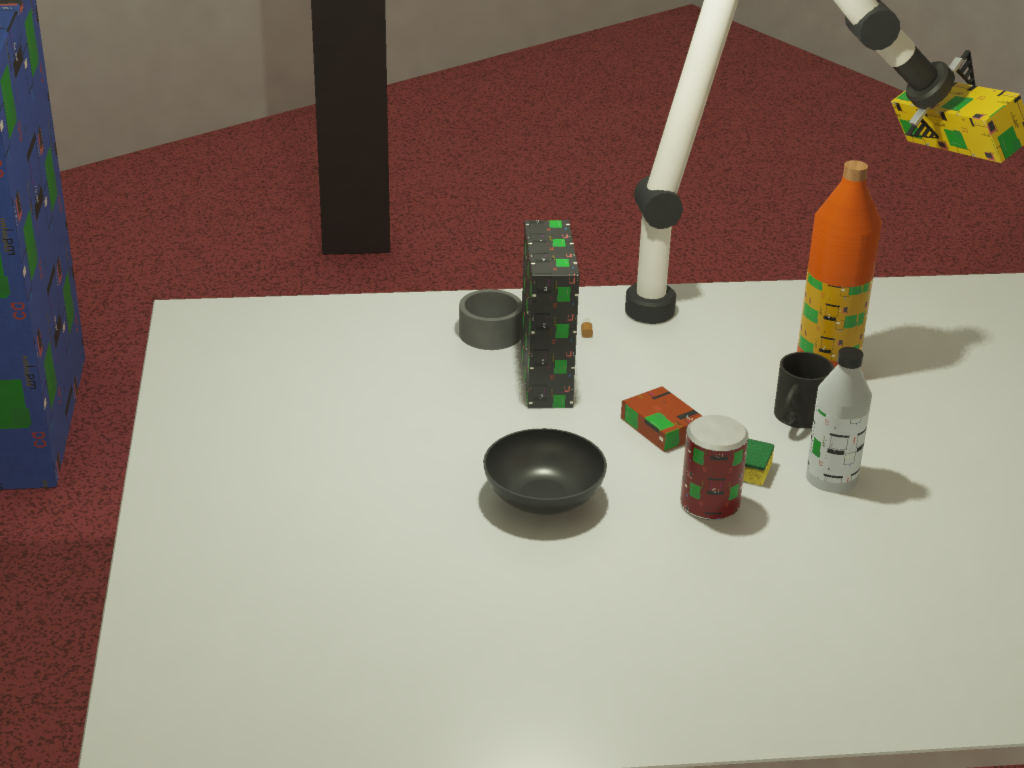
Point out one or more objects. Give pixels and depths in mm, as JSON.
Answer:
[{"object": "box", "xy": [970, 121], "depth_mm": 2255}]

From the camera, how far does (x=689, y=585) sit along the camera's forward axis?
1889 mm

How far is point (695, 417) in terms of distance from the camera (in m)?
2.132

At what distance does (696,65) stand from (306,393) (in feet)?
2.247

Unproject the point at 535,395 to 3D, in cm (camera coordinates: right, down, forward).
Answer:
(3.1, 1.5, 218.3)

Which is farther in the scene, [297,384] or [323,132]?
[323,132]

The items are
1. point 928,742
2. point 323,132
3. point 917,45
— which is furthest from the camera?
point 917,45

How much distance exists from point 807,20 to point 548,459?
3.421 metres

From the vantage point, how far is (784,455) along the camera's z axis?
2.115 meters

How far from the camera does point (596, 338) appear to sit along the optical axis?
235.3 centimetres

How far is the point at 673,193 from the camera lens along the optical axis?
229.0cm

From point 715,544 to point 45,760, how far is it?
3.928 feet

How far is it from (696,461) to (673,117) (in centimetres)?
54.1

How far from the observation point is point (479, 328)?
230.3 cm

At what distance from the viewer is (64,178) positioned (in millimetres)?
4286

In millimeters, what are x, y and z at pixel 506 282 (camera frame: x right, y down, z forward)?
(-13, -239, 3865)

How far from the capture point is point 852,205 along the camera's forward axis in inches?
83.93

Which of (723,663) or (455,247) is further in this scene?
(455,247)
